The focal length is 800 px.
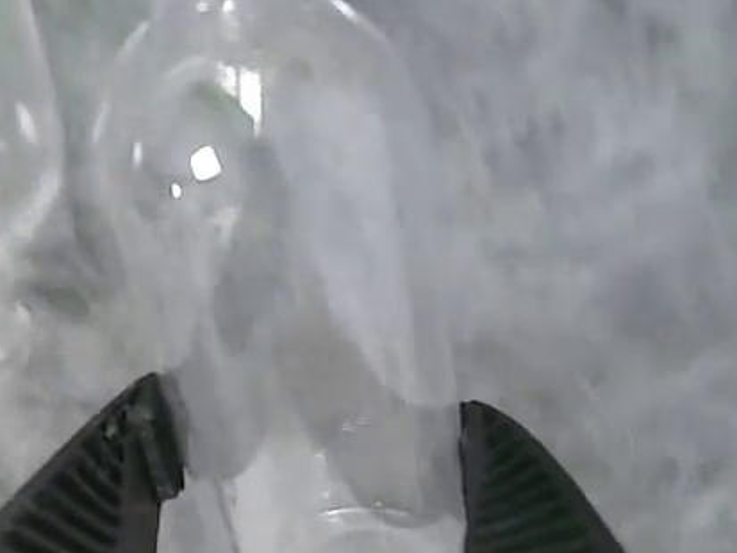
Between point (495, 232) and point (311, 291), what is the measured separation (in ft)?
0.105

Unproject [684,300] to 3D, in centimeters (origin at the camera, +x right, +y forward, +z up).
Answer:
(5.4, 14.1, -0.4)

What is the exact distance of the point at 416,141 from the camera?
12.3 centimetres

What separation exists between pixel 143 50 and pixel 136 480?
0.062m

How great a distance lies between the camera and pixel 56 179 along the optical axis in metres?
0.123

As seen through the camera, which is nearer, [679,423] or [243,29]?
[243,29]

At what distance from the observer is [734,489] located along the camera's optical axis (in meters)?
0.159

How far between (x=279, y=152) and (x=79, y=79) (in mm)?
32

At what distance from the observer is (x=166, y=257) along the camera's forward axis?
124mm

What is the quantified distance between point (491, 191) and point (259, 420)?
53 mm

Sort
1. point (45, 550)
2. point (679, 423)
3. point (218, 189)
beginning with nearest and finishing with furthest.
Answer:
point (45, 550), point (218, 189), point (679, 423)

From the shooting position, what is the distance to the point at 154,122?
0.117 meters

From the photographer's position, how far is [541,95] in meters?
0.125

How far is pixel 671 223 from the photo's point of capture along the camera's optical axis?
0.135 meters

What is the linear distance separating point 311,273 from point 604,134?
0.165 feet

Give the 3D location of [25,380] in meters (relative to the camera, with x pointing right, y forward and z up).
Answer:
(-0.059, 0.136, -0.018)

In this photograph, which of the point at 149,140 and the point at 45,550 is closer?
the point at 45,550

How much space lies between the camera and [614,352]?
0.473 ft

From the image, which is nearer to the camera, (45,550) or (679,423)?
(45,550)

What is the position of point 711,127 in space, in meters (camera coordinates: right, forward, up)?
(0.053, 0.129, 0.023)

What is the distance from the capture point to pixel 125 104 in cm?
11.9

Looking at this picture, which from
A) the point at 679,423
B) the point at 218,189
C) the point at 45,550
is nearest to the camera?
the point at 45,550

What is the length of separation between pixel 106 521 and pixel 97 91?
6.2cm
